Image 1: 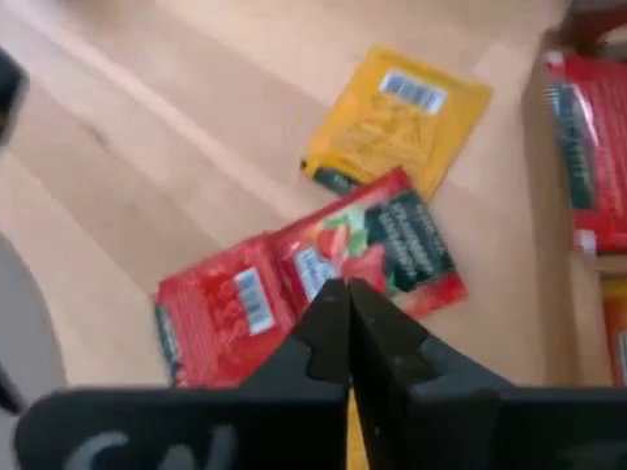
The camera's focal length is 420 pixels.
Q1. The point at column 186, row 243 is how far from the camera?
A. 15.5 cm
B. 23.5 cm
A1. B

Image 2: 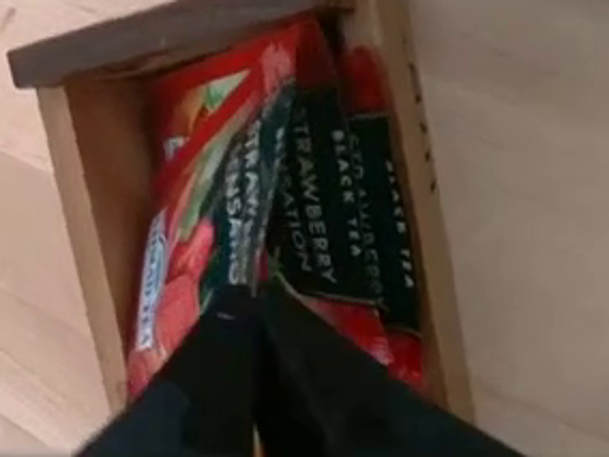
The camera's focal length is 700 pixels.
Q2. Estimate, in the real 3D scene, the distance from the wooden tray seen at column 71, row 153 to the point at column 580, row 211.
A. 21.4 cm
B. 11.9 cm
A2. B

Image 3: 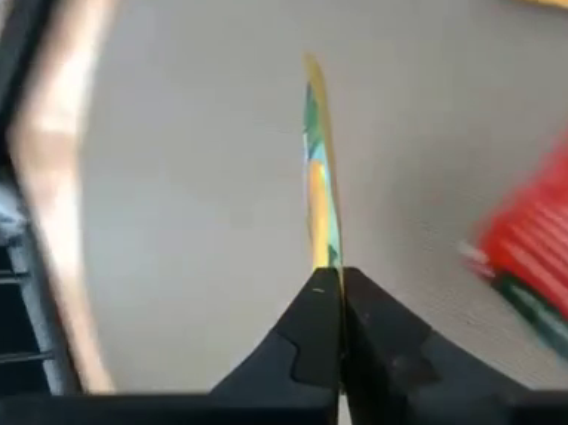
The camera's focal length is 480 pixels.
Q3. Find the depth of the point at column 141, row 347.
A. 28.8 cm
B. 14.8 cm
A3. A

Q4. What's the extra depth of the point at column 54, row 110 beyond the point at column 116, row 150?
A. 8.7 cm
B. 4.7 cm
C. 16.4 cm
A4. A

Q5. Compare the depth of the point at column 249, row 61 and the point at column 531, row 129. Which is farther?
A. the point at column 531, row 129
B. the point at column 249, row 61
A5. B

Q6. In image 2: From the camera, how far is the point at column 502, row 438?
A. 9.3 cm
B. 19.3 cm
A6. B

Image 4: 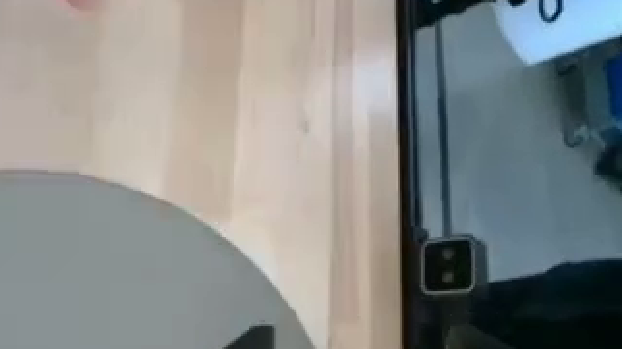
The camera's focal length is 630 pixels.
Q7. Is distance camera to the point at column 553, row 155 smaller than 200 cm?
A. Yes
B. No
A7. B

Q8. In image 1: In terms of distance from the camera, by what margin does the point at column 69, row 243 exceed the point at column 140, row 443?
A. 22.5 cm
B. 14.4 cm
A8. A

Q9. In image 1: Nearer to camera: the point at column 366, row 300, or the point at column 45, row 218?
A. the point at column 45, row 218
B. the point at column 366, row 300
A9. B

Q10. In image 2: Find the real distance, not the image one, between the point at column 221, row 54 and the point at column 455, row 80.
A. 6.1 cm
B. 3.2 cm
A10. A

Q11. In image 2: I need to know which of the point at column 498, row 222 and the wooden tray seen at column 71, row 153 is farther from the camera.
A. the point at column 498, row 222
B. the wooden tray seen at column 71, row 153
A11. A

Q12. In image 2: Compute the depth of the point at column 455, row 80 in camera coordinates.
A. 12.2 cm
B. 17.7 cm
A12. B

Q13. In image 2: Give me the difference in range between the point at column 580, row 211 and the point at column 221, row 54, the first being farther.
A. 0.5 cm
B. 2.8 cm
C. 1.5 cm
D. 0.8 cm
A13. B

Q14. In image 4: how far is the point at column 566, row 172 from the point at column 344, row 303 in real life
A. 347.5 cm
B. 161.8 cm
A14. A

